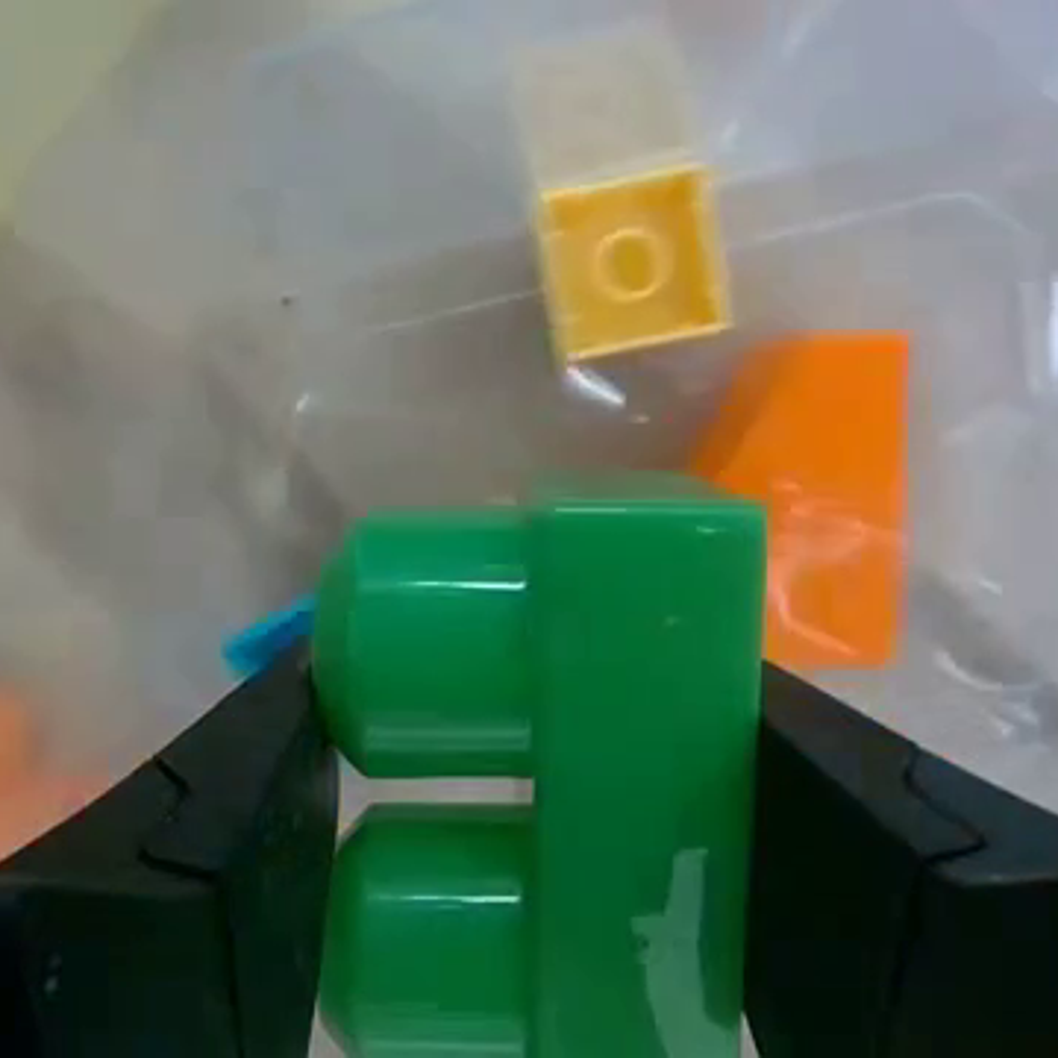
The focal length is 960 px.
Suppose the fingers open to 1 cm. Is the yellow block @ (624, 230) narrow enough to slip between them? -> No.
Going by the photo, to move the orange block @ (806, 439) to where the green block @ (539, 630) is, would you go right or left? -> Left.
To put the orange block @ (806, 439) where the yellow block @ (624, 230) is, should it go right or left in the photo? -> Left.
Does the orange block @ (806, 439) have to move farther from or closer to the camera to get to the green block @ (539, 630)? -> Closer.
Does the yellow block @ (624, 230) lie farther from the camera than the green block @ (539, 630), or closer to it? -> Farther.
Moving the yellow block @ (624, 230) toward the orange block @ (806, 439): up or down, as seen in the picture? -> Down.
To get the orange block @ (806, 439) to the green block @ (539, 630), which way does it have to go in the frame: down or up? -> Down.
